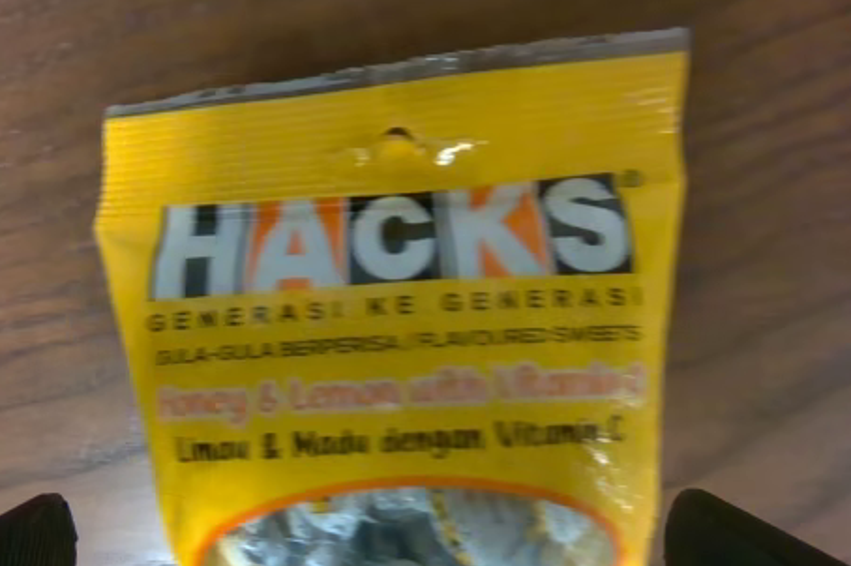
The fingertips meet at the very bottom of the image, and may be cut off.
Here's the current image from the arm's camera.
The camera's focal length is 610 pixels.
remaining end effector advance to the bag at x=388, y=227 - 4 centimeters
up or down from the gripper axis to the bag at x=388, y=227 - up
